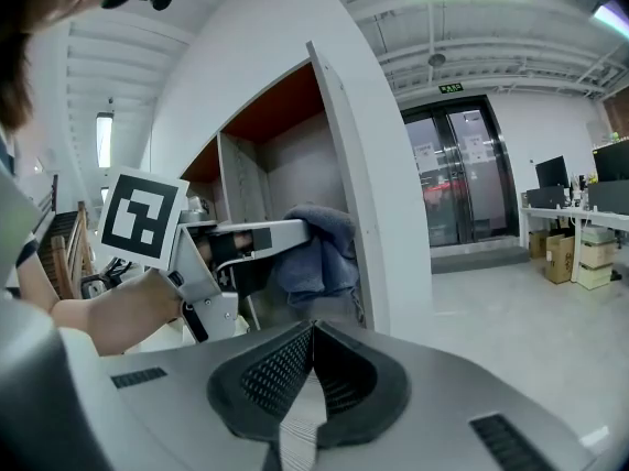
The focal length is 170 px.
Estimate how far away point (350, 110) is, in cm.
27.7
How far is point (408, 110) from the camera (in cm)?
210.2
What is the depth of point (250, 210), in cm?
36.2
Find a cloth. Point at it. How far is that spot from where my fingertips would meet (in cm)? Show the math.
Where the fingertips would meet: at (305, 319), depth ≈ 10.7 cm
Cloth: at (318, 269), depth ≈ 18.7 cm
Ahead = object depth - fingertip depth = 18.7 - 10.7 = 8.0 cm
Right of the fingertips ≈ 1.0 cm
Down from the fingertips ≈ -2.2 cm
Straight-line distance = √(ahead² + right² + down²) = √(8.0² + 1.0² + (-2.2)²) = 8.4 cm
